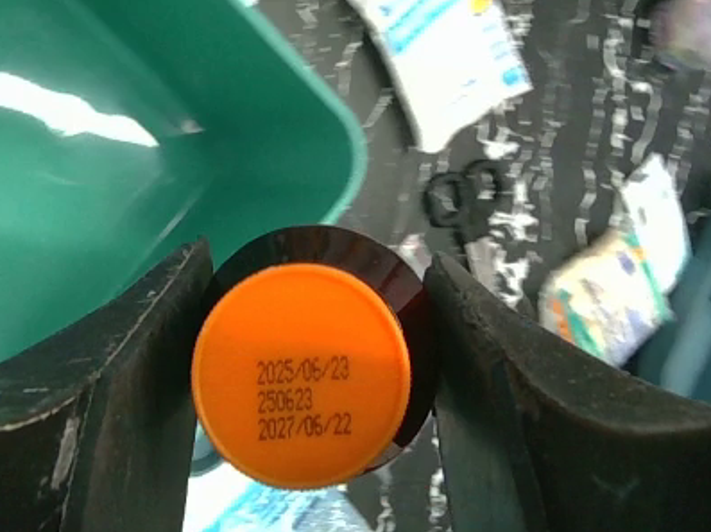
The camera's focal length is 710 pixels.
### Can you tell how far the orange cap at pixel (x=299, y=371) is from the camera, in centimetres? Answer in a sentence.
The estimated depth of the orange cap at pixel (x=299, y=371) from the camera is 10.0 centimetres.

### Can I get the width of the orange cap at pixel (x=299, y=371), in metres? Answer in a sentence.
Edge to edge, the orange cap at pixel (x=299, y=371) spans 0.031 metres.

